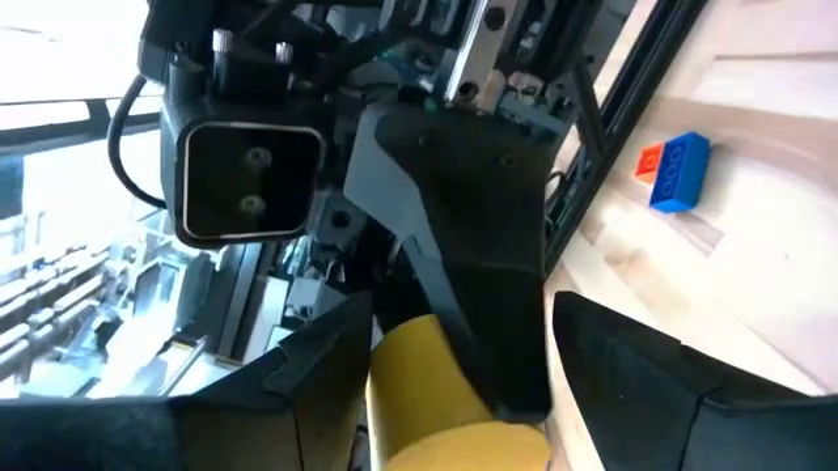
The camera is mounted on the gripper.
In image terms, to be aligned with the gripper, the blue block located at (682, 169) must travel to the left.
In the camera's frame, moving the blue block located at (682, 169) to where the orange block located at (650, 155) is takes 0 centimetres to the left, 2 centimetres up and 5 centimetres forward.
